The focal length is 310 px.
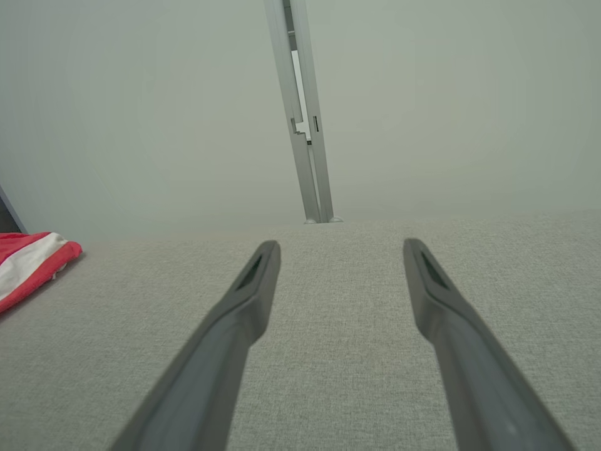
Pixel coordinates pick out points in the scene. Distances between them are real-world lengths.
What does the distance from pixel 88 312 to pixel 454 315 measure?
1.400ft

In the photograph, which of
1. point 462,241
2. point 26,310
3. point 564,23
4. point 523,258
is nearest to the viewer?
point 523,258

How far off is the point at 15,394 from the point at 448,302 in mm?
388

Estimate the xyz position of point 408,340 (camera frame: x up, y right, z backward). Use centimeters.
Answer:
(-9.7, 9.1, -25.2)

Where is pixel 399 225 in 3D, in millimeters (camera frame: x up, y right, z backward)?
(-1, 150, -452)

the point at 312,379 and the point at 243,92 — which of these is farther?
the point at 243,92

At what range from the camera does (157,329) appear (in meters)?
0.327

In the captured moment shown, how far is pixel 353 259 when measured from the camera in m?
0.375

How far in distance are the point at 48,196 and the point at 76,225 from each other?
0.111 metres

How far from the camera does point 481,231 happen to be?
15.28 inches

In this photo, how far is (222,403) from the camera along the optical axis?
6.6cm

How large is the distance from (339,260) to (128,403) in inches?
9.56

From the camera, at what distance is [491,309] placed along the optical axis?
0.264 meters

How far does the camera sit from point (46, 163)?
94.0 cm

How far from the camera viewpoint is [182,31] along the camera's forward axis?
0.695 metres

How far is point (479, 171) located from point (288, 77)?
19.09 inches

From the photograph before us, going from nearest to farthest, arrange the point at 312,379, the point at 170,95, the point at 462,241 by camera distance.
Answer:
the point at 312,379, the point at 462,241, the point at 170,95

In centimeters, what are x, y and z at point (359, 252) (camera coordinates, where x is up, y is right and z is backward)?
(-3.5, 7.5, -38.8)

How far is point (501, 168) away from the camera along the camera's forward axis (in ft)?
2.170

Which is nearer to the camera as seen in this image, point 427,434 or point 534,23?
point 427,434

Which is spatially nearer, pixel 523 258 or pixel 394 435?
pixel 394 435

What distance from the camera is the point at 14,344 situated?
35.6 centimetres

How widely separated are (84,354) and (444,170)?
71.0cm
